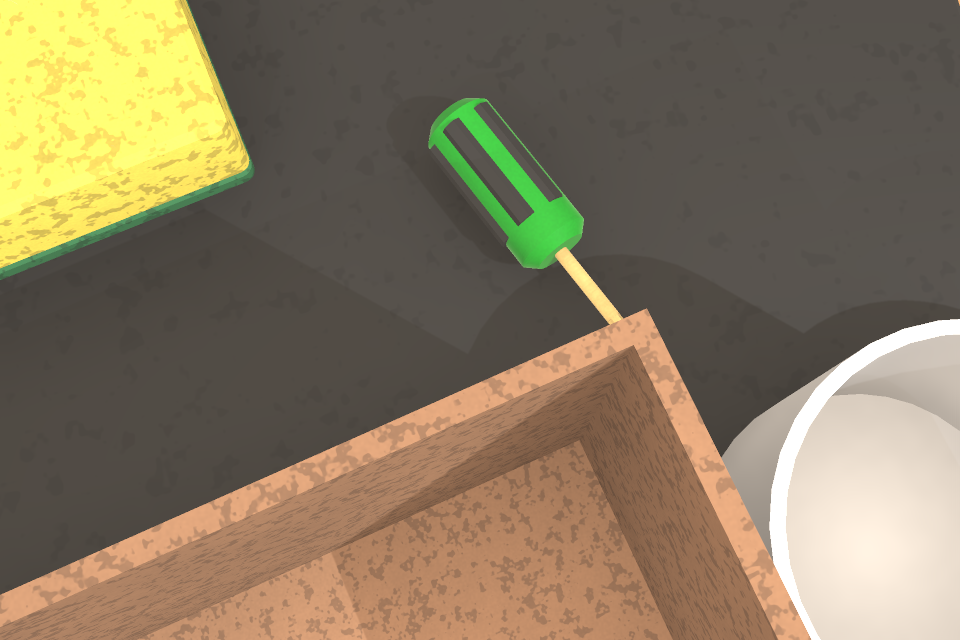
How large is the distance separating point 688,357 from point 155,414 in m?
0.139

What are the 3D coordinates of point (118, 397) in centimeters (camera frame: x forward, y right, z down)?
(29.3, -9.4, 2.0)

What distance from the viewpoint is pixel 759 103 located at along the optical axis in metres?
0.309

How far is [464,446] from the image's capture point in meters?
0.198

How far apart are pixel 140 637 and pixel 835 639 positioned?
6.66 inches

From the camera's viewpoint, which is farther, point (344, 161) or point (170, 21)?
point (344, 161)

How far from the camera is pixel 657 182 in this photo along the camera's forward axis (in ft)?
0.997

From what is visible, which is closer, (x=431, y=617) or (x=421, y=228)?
(x=431, y=617)

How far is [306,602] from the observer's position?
27.7 cm

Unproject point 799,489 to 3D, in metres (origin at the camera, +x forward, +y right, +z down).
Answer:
(0.281, 0.080, 0.042)

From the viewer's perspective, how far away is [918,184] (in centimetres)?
30.3

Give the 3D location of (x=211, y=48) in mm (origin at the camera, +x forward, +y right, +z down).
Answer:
(315, -75, -76)

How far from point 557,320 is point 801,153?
82 mm

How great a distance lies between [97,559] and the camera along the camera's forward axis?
0.165 metres

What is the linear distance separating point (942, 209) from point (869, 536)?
0.298 ft

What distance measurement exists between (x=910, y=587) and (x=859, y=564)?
0.52 inches

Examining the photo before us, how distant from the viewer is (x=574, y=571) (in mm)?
278

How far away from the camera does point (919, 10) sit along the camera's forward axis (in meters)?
0.314

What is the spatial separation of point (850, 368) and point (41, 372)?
20.2 cm

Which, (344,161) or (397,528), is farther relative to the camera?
(344,161)

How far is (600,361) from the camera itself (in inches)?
6.80
